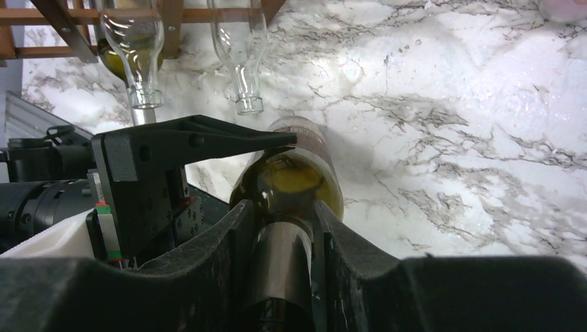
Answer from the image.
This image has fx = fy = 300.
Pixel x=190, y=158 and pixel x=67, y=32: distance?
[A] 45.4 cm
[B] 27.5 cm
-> B
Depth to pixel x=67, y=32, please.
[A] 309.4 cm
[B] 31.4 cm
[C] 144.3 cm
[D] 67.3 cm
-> B
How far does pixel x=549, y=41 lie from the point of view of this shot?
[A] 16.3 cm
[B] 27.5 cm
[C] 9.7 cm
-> B
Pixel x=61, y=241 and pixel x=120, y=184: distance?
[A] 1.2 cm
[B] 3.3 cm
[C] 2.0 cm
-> B
